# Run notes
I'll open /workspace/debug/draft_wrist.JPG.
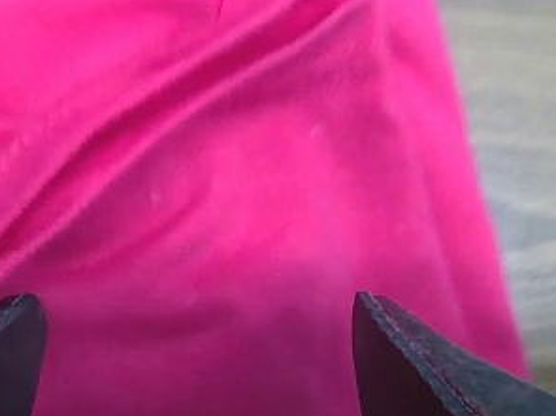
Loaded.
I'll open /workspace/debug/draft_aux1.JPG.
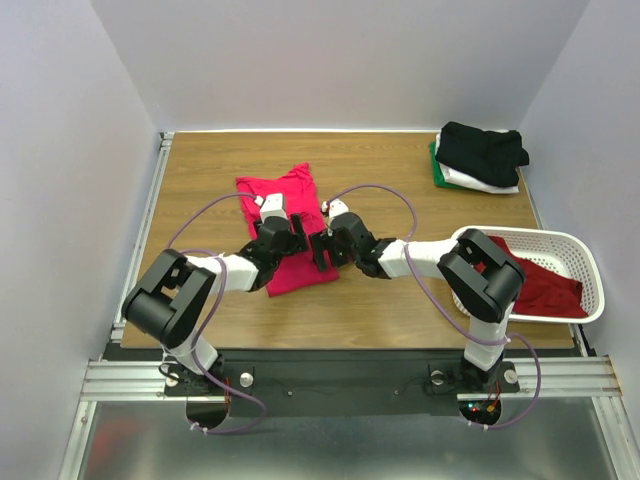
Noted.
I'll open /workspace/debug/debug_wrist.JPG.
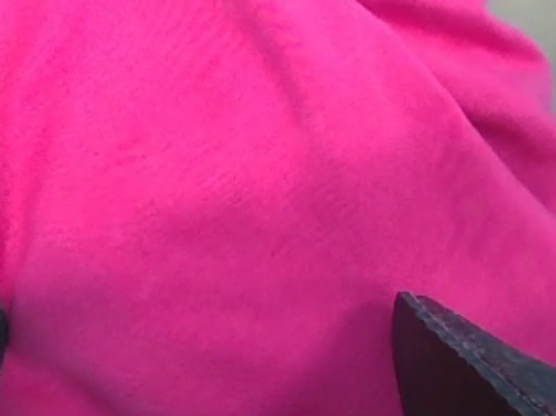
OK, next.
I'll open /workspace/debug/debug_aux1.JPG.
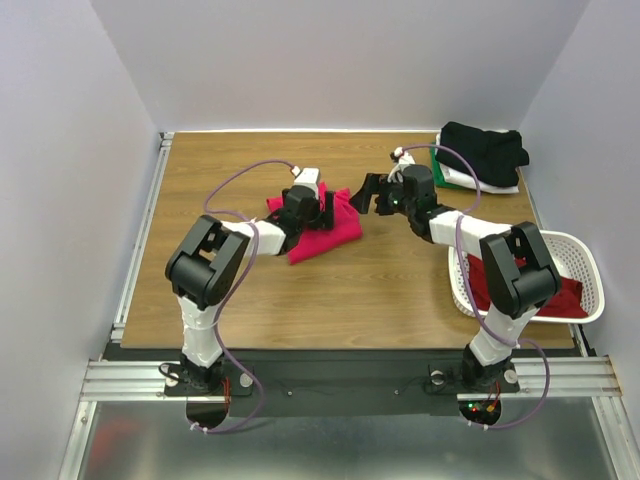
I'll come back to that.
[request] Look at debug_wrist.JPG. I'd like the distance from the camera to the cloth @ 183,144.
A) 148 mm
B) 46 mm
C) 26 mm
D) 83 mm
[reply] A) 148 mm
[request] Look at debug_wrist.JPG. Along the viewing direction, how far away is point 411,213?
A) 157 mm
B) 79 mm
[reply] A) 157 mm
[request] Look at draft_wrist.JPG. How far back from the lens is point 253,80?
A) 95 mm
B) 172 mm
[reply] B) 172 mm
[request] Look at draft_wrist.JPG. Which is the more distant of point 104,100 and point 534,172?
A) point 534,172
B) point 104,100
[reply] A) point 534,172
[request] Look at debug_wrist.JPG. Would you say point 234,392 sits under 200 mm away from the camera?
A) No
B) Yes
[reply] B) Yes
